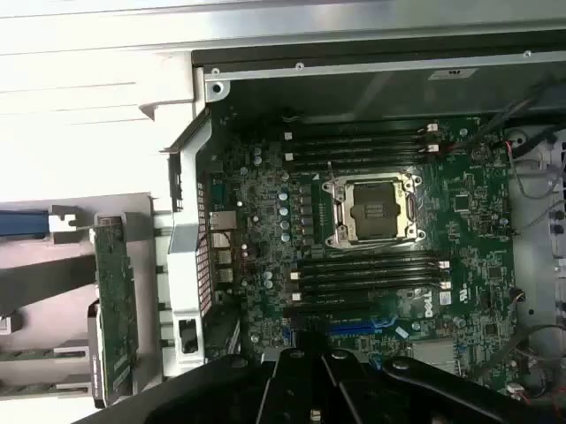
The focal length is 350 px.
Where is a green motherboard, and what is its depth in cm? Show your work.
Position in the image: (425, 296)
Opposite edges: (353, 124), (363, 350)
Size in pixels = √((363 - 353)² + (350 - 124)²) = 226 px
Physical size ≈ 23.3 cm
Depth = focal length × physical size / size in pixels = 350 × 23.3 / 226 = 36.1 cm
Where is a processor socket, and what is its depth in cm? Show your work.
Position in the image: (374, 203)
Opposite edges: (333, 213), (415, 207)
Size in pixels = √((415 - 333)² + (213 - 207)²) = 82 px
Physical size ≈ 8.4 cm
Depth = focal length × physical size / size in pixels = 350 × 8.4 / 82 = 35.9 cm
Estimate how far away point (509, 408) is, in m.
0.08
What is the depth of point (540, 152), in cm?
37.7
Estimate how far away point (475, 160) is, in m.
0.36
